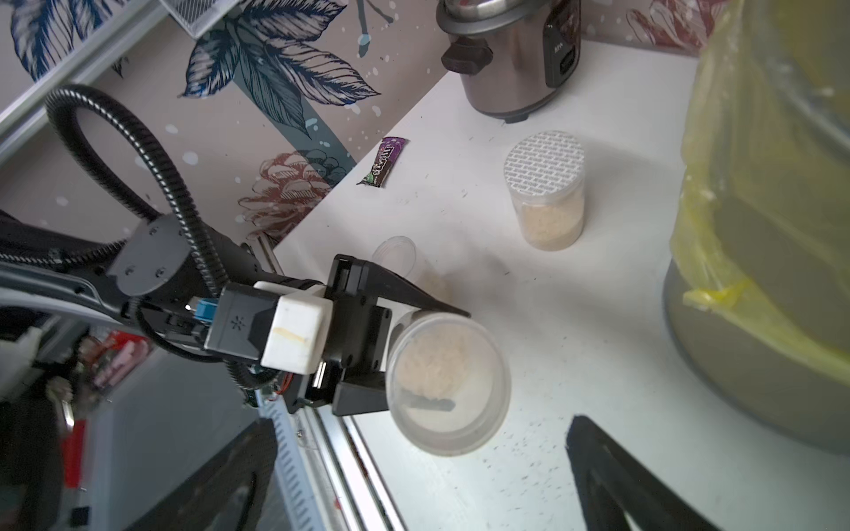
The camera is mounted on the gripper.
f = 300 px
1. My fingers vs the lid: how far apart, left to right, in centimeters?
Right: 1.1cm
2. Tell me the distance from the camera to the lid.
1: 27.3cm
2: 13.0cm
2: 13.0cm
